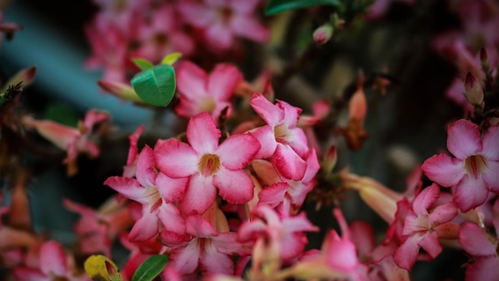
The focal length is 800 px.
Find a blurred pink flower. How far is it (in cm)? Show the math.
Position in the image: (206, 89)
Edge pixels: (179, 94), (242, 79)
Apparent span = sqrt((242 - 179)^2 + (94 - 79)^2) = 65 px
Real span: about 3.8 cm
Distance = focal length * real span / apparent span = 800 * 3.8 / 65 = 46.8 cm
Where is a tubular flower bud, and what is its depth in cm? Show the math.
Position in the image: (374, 195)
Edge pixels: (342, 173), (395, 210)
Apparent span = sqrt((395 - 342)^2 + (210 - 173)^2) = 65 px
Real span: about 3.8 cm
Distance = focal length * real span / apparent span = 800 * 3.8 / 65 = 46.8 cm
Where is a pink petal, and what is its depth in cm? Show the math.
Position in the image: (443, 169)
Edge pixels: (421, 166), (465, 173)
Apparent span = sqrt((465 - 421)^2 + (173 - 166)^2) = 45 px
Real span: about 2.3 cm
Distance = focal length * real span / apparent span = 800 * 2.3 / 45 = 40.9 cm
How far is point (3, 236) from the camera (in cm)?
51.9
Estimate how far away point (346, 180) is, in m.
0.475
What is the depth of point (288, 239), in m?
0.378
